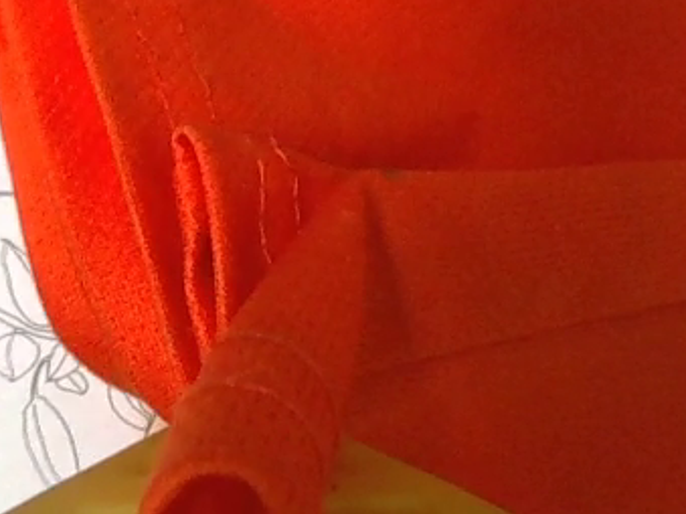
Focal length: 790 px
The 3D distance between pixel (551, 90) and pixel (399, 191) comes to 5.0 cm.
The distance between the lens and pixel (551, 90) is 13.5 cm.
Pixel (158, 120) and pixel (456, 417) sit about 5.6 cm from each other.
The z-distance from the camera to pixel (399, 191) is 9.8 cm.
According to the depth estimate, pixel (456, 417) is 10.9 cm from the camera.
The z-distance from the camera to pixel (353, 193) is 9.1 cm.
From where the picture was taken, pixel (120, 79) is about 8.4 cm away.
